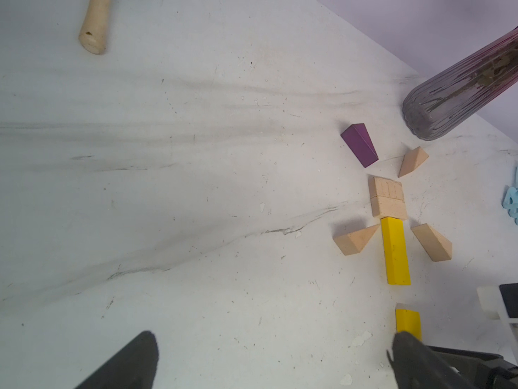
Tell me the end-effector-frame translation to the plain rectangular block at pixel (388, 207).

right: 16.3 centimeters; down: 6.8 centimeters; forward: 25.4 centimeters

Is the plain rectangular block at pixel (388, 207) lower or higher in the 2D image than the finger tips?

higher

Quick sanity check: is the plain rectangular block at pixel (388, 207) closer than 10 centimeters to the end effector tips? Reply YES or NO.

NO

